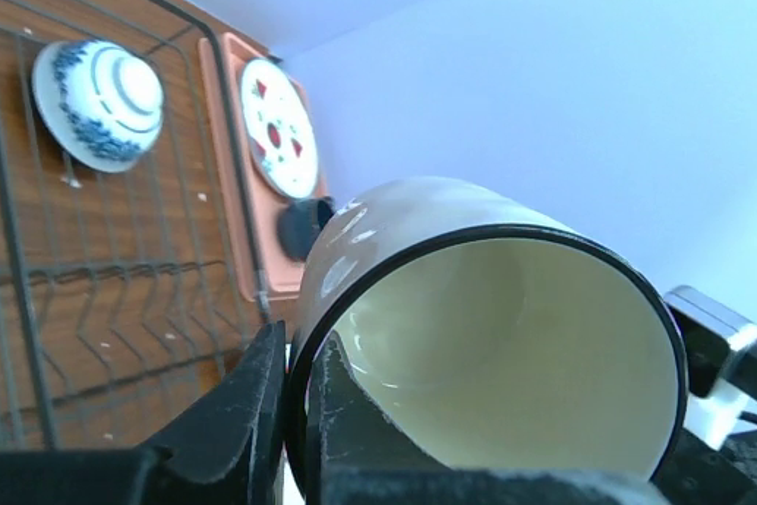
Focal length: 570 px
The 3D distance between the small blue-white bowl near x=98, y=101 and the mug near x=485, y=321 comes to 37.6 cm.
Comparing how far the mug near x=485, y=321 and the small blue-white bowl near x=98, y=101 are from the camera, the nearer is the mug.
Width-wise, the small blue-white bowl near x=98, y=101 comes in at 9.7 cm.
